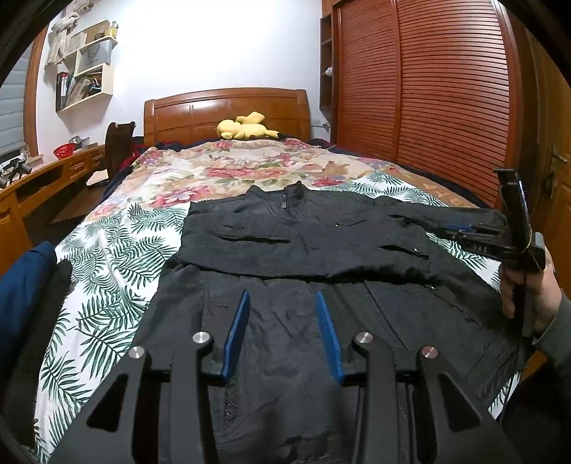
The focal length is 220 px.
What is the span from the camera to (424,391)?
0.05 m

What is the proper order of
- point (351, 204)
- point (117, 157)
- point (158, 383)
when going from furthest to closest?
1. point (117, 157)
2. point (351, 204)
3. point (158, 383)

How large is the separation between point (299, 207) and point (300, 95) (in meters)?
1.73

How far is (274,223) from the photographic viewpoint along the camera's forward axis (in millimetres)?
447

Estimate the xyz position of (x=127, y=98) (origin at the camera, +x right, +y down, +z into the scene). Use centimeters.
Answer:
(-136.6, -117.1, 131.1)

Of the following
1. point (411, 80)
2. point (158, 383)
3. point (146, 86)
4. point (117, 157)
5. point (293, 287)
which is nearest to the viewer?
point (158, 383)

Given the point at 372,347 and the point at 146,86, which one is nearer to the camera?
the point at 372,347

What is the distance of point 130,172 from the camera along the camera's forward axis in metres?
1.06

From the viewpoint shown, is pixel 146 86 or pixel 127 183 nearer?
pixel 127 183

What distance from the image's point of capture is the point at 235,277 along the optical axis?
322mm

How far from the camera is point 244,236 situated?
41.1 cm

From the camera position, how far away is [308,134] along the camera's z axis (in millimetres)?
1935

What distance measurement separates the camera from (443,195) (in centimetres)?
60.7

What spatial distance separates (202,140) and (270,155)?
0.60 meters

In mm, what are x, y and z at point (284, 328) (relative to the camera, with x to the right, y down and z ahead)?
(-2, 104, 227)

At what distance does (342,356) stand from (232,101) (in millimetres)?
1976

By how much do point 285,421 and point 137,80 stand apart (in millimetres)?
2252

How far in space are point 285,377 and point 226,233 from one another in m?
0.31

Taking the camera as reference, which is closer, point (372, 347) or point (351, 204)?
point (372, 347)

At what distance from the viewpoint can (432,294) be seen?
265 millimetres

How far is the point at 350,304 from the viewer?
264 mm

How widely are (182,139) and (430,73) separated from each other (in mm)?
1756

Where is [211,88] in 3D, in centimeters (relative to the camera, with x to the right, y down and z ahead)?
(-63.7, -124.6, 156.2)
